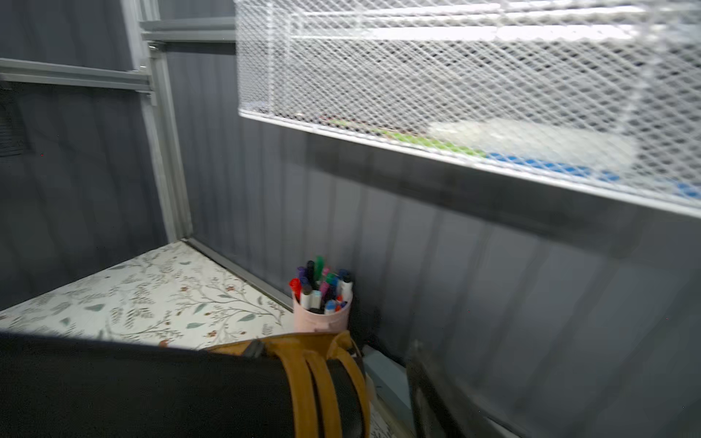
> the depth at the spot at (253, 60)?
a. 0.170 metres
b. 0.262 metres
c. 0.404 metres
b. 0.262 metres
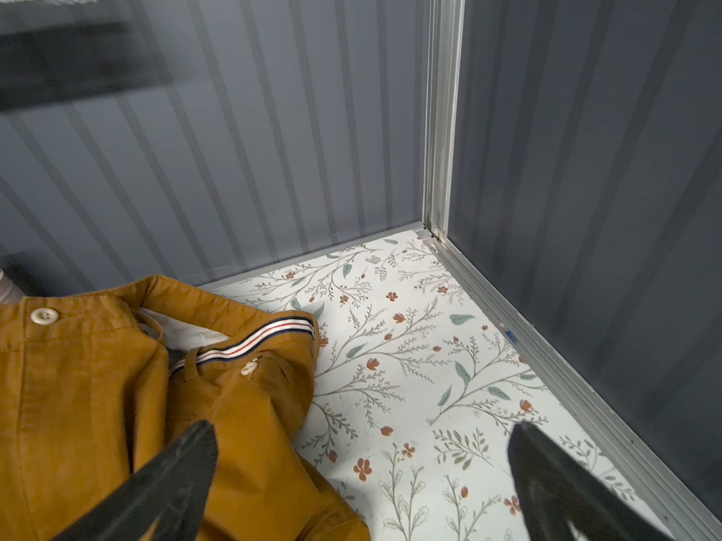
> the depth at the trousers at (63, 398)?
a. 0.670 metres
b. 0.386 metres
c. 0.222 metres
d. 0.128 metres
c. 0.222 metres
